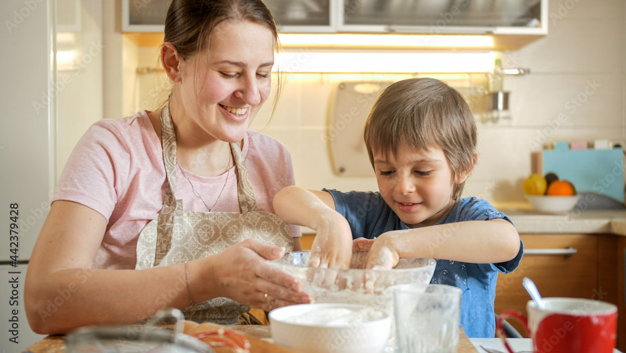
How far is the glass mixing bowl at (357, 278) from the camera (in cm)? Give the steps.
Edge pixels: (277, 265), (431, 278)
Physical size ≈ 21.2 cm
Size in pixels = sqrt((431 - 277)^2 + (278 - 265)^2) = 155 px
Focal length ≈ 490 px
Distance from the camera = focal length * physical size / size in pixels = 490 * 21.2 / 155 = 67.0 cm
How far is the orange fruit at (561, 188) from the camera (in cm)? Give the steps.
Edge pixels: (546, 191), (576, 192)
Physical size ≈ 13.9 cm
Size in pixels = sqrt((576 - 546)^2 + (192 - 191)^2) = 30 px
Distance from the camera = focal length * physical size / size in pixels = 490 * 13.9 / 30 = 227.0 cm
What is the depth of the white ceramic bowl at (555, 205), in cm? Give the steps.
Edge pixels: (525, 197), (579, 197)
Physical size ≈ 24.7 cm
Size in pixels = 579 - 525 = 54 px
Distance from the camera = focal length * physical size / size in pixels = 490 * 24.7 / 54 = 224.1 cm
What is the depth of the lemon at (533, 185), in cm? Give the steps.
Edge pixels: (522, 184), (547, 184)
Physical size ≈ 12.2 cm
Size in pixels = 547 - 522 = 25 px
Distance from the camera = focal length * physical size / size in pixels = 490 * 12.2 / 25 = 239.1 cm
